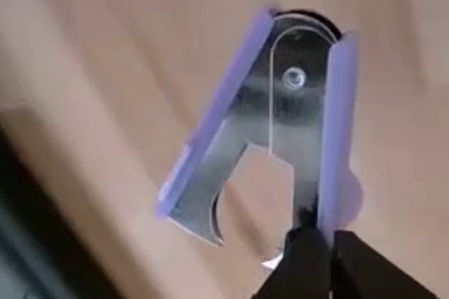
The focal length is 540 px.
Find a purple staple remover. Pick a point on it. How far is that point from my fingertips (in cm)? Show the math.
Where the fingertips would meet: pixel (332, 260), depth ≈ 11.0 cm
Purple staple remover: pixel (283, 102), depth ≈ 10.7 cm
Forward = object depth − fingertip depth = 10.7 − 11.0 = -0.3 cm
Right of the fingertips ≈ -1.0 cm
Down from the fingertips ≈ -3.2 cm
Distance = √(forward² + right² + down²) = √((-0.3)² + (-1.0)² + (-3.2)²) = 3.4 cm
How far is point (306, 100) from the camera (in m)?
0.105
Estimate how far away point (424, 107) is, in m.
0.139
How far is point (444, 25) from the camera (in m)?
0.126
